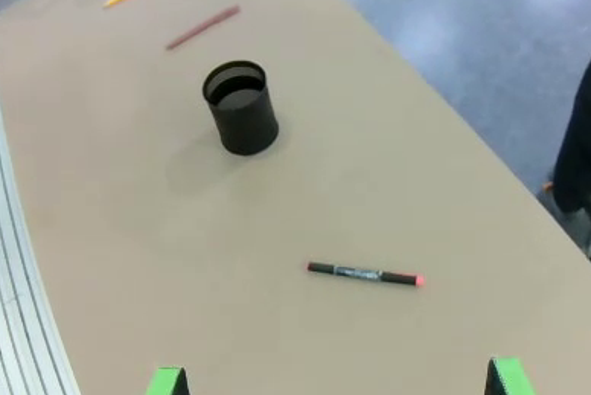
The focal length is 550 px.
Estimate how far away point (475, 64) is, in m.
1.994
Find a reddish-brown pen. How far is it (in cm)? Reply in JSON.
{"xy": [232, 11], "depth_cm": 88.1}
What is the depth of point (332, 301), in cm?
62.4
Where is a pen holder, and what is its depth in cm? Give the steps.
Pixel: (235, 87)
Edges: (228, 63), (251, 153)
Apparent size = √((251 - 228)² + (153 - 63)²) = 93 px
True size ≈ 12.2 cm
Distance = focal length · true size / apparent size = 550 · 12.2 / 93 = 72.2 cm
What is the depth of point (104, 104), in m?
0.807
